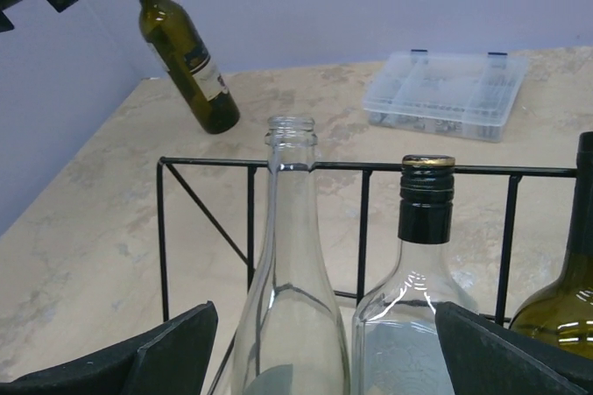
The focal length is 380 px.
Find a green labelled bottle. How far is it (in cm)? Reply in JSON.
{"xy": [165, 25], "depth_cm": 53.3}
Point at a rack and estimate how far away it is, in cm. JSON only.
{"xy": [514, 172], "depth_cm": 20.4}
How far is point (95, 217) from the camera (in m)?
0.62
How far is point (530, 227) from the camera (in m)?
0.41
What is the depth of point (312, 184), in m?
0.23
